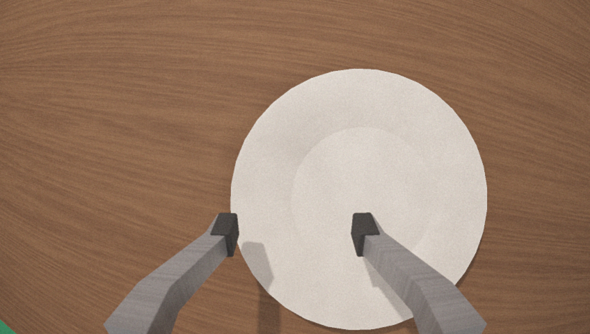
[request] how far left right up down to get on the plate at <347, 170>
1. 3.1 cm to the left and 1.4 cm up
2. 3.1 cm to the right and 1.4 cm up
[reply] 2. 3.1 cm to the right and 1.4 cm up
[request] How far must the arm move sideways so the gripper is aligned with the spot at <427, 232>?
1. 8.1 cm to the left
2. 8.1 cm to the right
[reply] 2. 8.1 cm to the right
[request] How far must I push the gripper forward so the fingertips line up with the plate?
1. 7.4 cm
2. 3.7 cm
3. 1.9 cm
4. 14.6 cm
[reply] 2. 3.7 cm
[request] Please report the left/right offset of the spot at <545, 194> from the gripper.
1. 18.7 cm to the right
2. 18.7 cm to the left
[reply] 1. 18.7 cm to the right
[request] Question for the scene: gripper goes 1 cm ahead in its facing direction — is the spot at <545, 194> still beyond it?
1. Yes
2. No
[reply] 1. Yes
